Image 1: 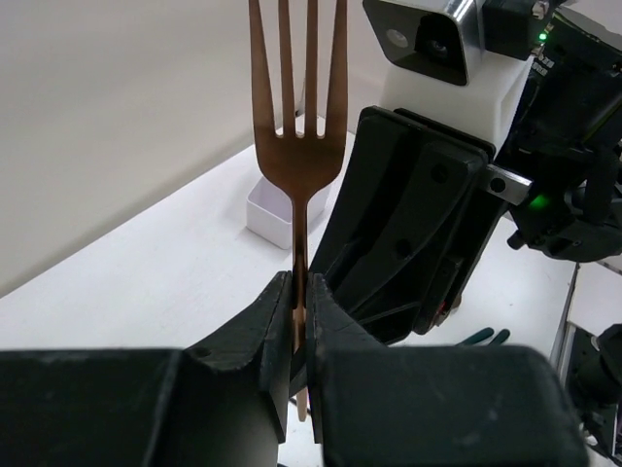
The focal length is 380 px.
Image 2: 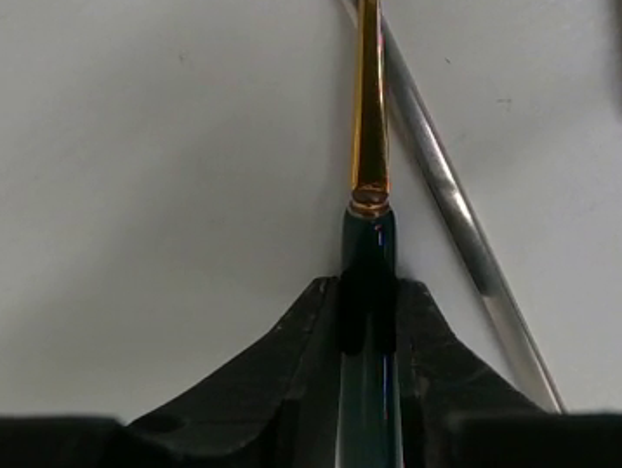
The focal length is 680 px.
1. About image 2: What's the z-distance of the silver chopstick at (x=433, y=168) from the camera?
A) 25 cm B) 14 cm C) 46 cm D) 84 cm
B
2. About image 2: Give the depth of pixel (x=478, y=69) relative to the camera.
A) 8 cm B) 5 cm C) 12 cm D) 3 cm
C
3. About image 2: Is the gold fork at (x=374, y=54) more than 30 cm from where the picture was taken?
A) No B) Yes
A
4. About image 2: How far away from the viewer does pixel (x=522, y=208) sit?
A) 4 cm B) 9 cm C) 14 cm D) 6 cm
C
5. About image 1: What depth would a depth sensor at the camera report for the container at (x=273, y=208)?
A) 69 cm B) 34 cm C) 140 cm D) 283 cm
A
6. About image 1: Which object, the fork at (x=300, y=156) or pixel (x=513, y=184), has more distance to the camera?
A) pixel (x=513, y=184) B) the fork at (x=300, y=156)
A
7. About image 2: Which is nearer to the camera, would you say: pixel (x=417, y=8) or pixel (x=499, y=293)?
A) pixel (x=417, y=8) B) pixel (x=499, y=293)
A
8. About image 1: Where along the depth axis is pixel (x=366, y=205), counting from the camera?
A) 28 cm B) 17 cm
B
